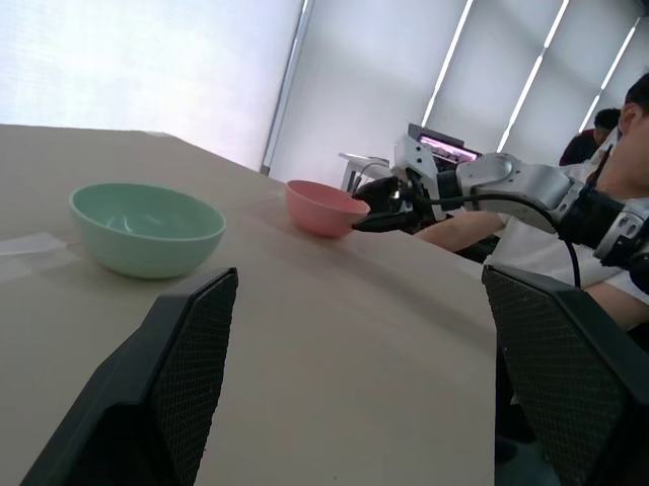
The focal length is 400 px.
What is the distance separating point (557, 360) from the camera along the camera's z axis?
0.072 metres

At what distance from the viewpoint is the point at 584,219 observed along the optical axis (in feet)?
1.327

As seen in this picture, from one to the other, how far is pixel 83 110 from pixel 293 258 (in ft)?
2.826

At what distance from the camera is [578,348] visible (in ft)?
0.220

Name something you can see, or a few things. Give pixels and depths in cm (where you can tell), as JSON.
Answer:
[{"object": "person", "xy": [630, 165]}, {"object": "green bowl", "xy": [147, 228], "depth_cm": 42.9}, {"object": "pink bowl", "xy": [321, 209], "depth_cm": 55.8}]

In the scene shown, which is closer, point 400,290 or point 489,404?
point 489,404

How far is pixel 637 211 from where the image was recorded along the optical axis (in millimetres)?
384

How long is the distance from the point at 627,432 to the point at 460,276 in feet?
1.898

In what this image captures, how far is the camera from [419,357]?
14.47 inches

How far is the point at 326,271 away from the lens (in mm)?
488

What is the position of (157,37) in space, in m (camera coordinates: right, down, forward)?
(-0.472, -0.586, 1.112)

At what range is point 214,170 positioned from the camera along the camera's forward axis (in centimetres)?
78.4

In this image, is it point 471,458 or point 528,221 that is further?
point 528,221

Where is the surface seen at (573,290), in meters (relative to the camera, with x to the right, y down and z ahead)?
(0.048, 0.009, 0.077)

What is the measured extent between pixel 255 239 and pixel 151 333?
455 millimetres

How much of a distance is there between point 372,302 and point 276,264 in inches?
4.69

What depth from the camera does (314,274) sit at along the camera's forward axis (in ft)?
1.543

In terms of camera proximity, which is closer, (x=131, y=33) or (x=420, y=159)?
(x=420, y=159)
